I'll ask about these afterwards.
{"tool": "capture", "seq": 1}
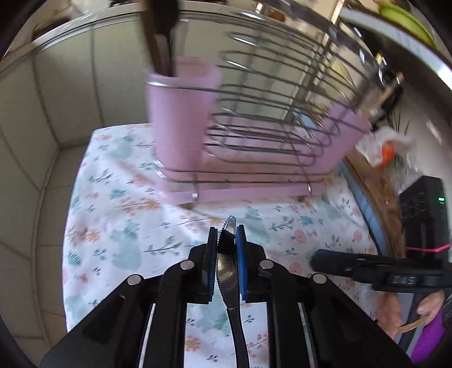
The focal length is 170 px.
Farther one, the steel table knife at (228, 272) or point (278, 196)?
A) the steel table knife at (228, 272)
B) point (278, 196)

B

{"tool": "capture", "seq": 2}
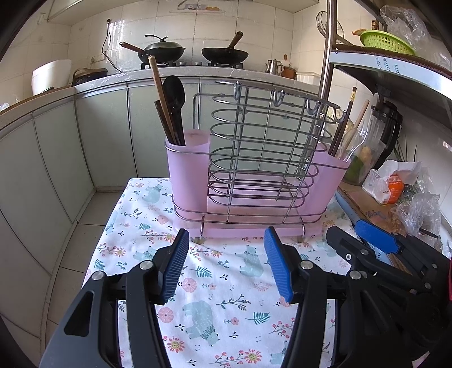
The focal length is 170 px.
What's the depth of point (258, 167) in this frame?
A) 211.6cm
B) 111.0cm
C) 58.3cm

B

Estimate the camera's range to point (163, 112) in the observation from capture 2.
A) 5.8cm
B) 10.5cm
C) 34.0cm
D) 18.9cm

D

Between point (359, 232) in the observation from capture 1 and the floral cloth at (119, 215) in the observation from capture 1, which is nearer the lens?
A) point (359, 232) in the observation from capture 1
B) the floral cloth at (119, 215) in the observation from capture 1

B

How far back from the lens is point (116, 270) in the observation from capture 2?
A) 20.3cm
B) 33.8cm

A

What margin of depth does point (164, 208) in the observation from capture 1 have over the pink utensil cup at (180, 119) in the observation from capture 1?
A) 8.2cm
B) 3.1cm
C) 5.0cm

A

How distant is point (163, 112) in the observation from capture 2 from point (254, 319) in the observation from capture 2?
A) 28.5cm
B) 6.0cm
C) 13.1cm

A

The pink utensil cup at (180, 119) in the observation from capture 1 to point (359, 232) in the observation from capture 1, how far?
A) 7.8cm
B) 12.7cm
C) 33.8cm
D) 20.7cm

C

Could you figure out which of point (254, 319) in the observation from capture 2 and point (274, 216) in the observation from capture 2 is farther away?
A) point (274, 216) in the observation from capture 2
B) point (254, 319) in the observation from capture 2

A

